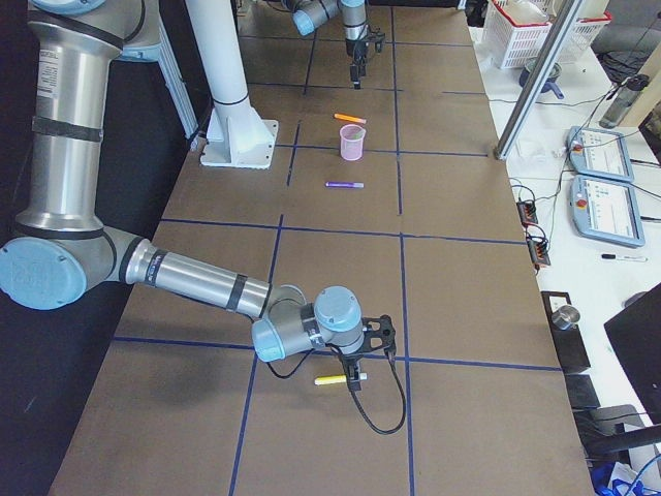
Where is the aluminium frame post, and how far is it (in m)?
(563, 17), 1.028 m
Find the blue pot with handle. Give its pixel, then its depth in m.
(552, 84), 1.770 m
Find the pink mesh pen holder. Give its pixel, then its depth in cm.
(351, 141), 139.6 cm
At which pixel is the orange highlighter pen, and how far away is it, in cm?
(358, 120), 157.1 cm
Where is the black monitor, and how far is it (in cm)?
(634, 333), 91.0 cm
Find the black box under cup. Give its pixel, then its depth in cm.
(569, 344), 106.7 cm
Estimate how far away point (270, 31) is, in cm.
198.3
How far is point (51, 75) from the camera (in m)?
0.53
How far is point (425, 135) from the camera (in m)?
1.51
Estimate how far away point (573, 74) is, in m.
1.96
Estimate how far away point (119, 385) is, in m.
0.97
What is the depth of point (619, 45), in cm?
257.5
